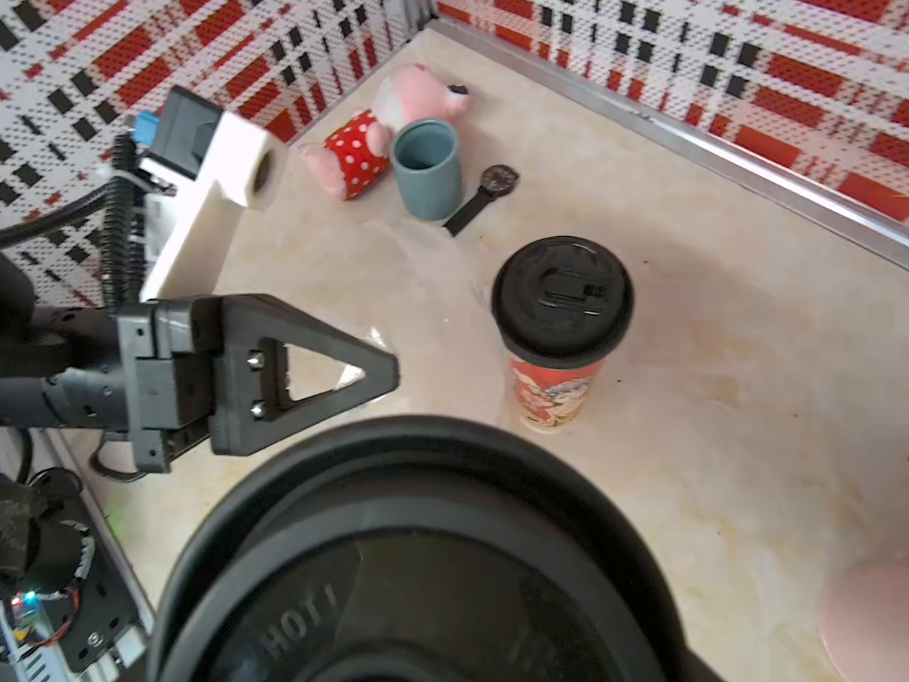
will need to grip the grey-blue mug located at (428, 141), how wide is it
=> 6.9 cm
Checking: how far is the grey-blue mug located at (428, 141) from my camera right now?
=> 55.4 cm
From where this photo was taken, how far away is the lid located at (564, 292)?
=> 30.4 cm
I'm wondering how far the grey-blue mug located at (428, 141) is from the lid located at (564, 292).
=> 33.2 cm
